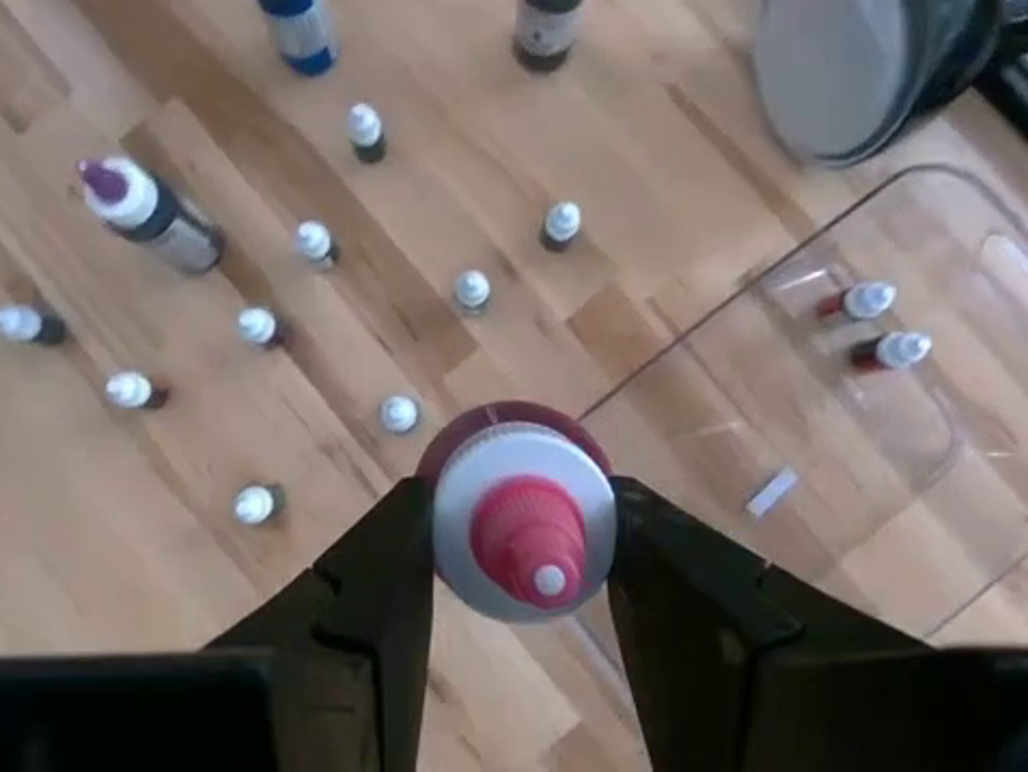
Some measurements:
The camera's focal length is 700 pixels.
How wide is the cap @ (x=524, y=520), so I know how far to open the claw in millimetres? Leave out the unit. 15
